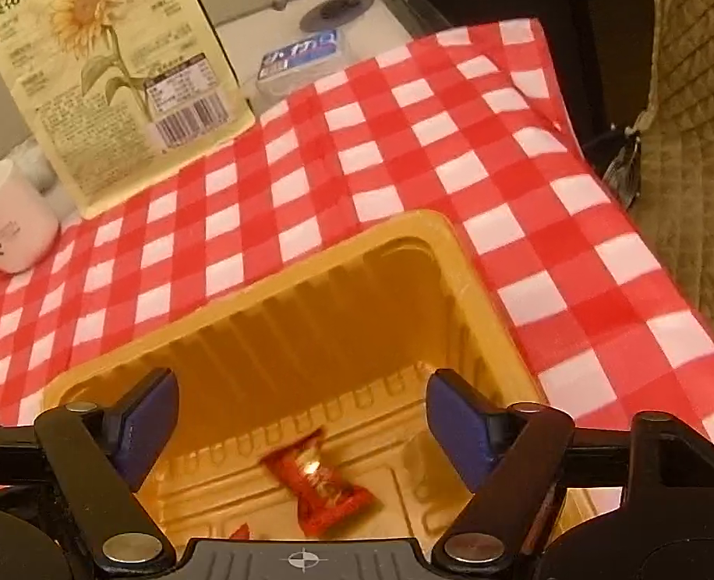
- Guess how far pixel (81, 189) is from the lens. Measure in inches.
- 19.5 inches
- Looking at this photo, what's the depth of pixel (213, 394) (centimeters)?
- 27.8 centimeters
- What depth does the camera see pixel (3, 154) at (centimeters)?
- 117.5 centimeters
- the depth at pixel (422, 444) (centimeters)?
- 25.6 centimeters
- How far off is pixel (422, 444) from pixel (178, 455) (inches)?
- 5.2 inches
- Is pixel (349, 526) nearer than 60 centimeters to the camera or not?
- Yes
